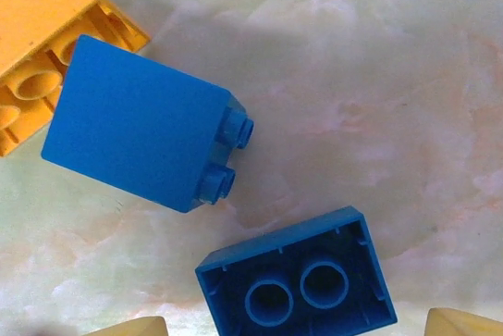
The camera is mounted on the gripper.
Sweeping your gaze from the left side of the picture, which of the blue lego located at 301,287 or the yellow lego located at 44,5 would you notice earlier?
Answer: the yellow lego
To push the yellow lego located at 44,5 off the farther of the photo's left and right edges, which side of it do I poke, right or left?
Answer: left
